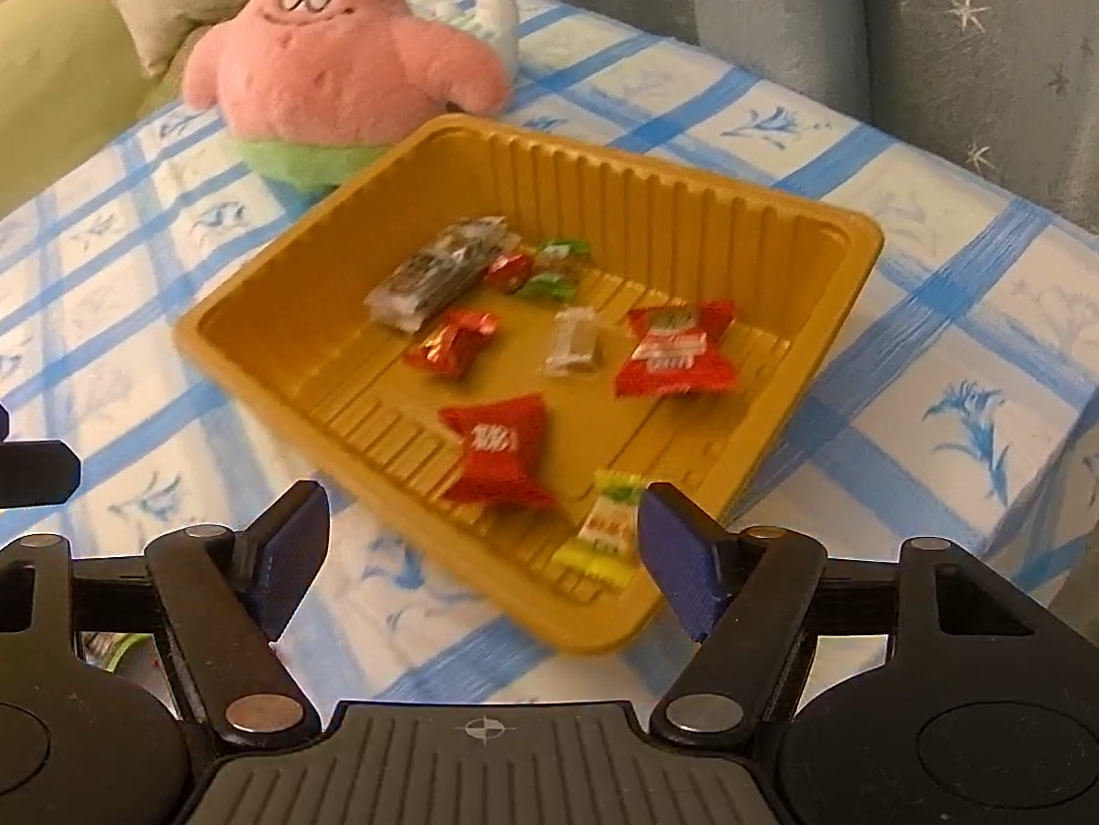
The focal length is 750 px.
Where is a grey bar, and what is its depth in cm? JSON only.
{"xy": [437, 274], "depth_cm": 40.0}
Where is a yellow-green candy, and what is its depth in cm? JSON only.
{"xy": [601, 527], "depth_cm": 28.3}
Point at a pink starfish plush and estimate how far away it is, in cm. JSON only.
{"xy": [331, 54], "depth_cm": 43.7}
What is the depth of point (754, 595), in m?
0.077
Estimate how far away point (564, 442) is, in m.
0.332
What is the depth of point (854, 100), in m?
0.488
